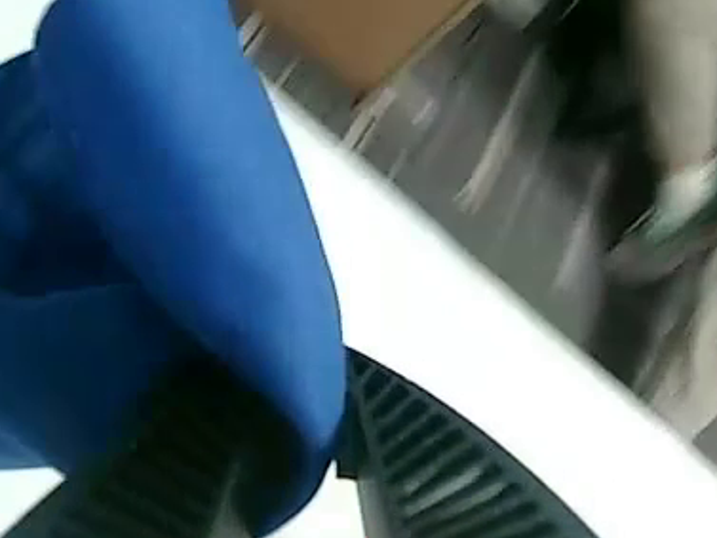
Q: Estimate the true distance between point [84, 495] and point [638, 441]. (in m)
A: That's roughly 0.43 m.
Q: Please tell me the depth of point [638, 441] as seen from the camera. (in m)
A: 0.48 m.
Q: What's the camera's distance to point [84, 495]? (in m)
A: That's 0.10 m.
Q: Okay, point [622, 183] versus point [550, 341]: which one's closer to the camera?
A: Point [550, 341] is nearer the lens.
Q: What's the z-distance of point [499, 69] from the camera? (in m)
A: It's roughly 1.64 m from the lens.
Q: Could you estimate how far point [605, 4] is from the camera? (in m)
A: That's 1.70 m.
Q: For this image, determine the depth of point [539, 202]. (in m)
A: Estimated at 1.56 m.
